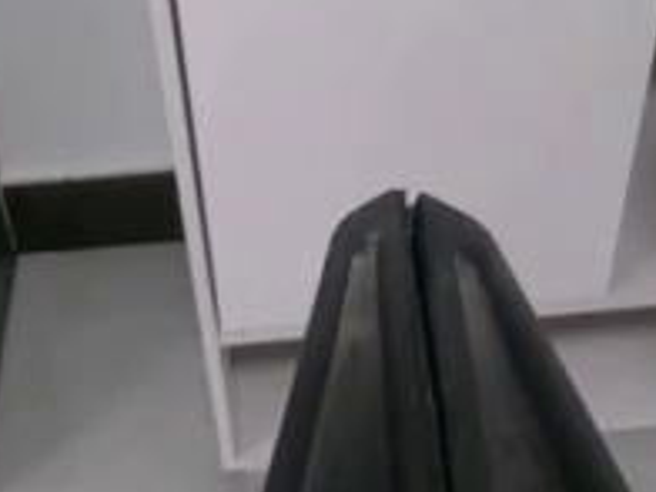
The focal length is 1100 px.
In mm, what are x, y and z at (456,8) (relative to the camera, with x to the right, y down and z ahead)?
(68, -124, 575)

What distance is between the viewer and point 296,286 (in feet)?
2.258

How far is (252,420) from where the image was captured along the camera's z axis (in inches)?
31.53

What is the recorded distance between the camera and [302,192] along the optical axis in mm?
644

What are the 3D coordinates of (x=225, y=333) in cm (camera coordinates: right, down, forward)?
(-6.6, 5.7, 70.9)

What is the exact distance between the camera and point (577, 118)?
62.9 centimetres

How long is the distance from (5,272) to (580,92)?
0.549 m

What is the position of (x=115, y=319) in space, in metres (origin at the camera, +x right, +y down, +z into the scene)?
(-0.182, 0.064, 0.938)

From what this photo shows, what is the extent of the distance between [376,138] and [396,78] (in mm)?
40

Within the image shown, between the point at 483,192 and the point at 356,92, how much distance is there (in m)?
0.107

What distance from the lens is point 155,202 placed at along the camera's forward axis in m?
0.984

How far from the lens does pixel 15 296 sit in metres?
0.966

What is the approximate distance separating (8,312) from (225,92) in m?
0.441

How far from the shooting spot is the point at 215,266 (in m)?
0.672

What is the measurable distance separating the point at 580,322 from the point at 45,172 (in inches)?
18.71

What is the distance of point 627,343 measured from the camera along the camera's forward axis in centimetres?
84.6

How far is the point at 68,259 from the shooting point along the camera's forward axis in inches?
39.35

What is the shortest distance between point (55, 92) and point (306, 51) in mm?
400
